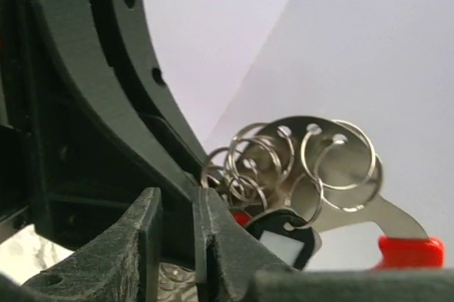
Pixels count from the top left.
Question: If the red curved crescent clip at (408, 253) were stacked directly on top of the dark key at (293, 244), which way would the red curved crescent clip have to shift sideways in the image: right or left?
Answer: Left.

Question: Measuring how far the dark key at (293, 244) is from the red curved crescent clip, with the tape's end hooked on the red curved crescent clip, which way does the tape run across the photo: left or right?
Answer: Left.

